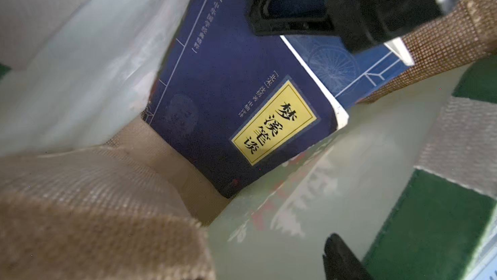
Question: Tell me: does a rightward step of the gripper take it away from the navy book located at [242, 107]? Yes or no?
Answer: yes

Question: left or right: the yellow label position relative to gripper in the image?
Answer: right

